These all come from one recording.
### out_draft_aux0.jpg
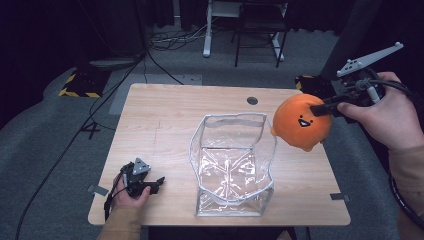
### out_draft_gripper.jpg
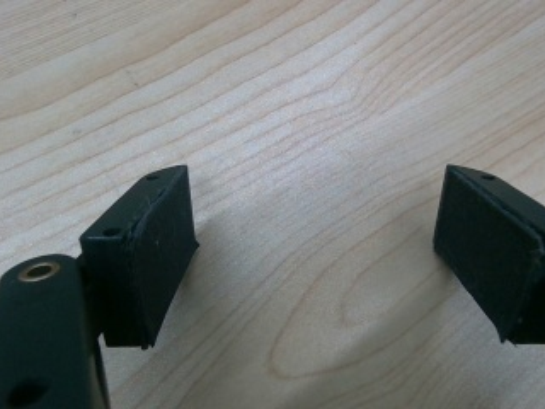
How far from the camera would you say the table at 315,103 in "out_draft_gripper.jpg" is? 12.4 cm
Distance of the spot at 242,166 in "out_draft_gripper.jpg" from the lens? 11.5 cm
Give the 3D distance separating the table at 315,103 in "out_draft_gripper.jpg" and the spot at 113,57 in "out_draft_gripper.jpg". 7.5 cm
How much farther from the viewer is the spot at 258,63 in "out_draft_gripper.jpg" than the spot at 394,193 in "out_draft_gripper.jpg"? 2.3 cm
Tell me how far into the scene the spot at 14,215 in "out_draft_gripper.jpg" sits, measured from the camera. 11.0 cm
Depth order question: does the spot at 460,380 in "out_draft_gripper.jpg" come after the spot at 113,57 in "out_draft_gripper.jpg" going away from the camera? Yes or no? no
